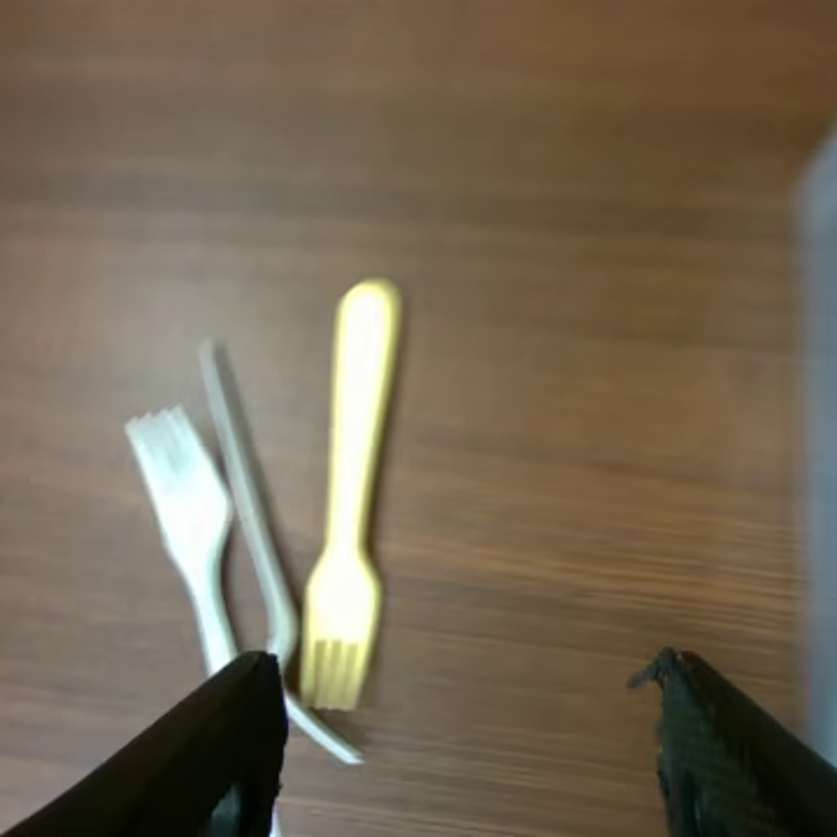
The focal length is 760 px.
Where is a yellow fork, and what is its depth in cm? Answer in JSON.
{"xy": [345, 594], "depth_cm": 28.7}
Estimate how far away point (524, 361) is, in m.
0.297
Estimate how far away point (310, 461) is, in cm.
29.7
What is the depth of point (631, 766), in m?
0.274
